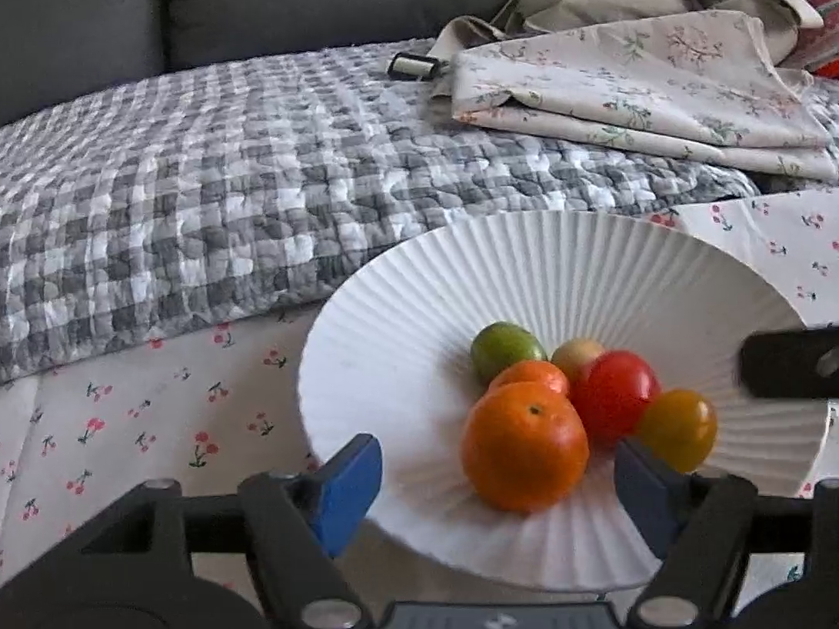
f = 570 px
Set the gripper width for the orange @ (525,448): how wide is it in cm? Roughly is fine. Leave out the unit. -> 4
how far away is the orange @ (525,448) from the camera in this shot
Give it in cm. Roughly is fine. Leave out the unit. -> 17
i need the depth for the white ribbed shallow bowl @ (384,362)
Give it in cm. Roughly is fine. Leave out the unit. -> 24
